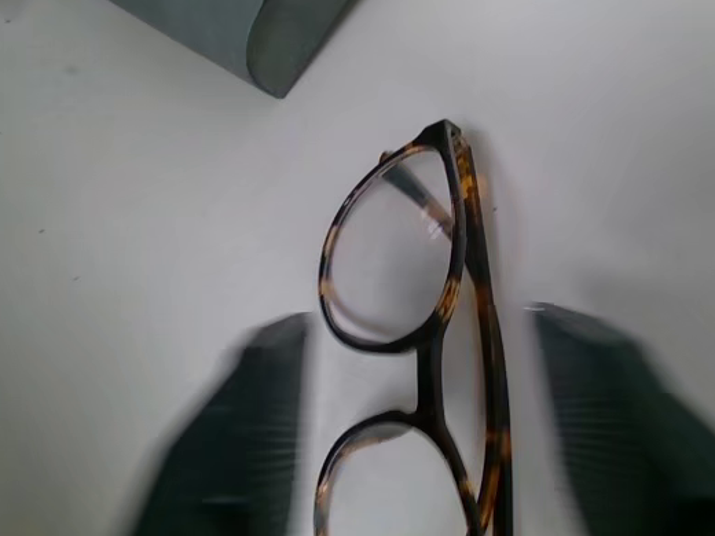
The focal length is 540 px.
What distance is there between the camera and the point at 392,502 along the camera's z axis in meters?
0.130

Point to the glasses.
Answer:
[429,382]

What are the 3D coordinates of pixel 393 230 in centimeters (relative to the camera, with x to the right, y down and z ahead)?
(1.0, -1.0, 15.0)

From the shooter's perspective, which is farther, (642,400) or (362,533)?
(362,533)

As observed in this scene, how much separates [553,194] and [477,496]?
0.257 ft

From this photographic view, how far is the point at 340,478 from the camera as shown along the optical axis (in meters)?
0.135

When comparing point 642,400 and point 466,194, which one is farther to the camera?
point 466,194

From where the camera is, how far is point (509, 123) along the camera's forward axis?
0.148 m

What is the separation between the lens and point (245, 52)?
0.156 m

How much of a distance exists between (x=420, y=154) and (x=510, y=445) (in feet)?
0.268

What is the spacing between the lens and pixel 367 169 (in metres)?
0.157

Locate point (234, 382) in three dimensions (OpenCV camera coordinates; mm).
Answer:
(-18, 16, 77)

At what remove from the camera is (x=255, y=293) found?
0.511 ft

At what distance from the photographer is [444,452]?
125 millimetres

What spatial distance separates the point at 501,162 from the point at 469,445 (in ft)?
0.245

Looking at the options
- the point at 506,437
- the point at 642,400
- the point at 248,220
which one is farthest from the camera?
the point at 248,220

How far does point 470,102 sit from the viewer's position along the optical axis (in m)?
0.153
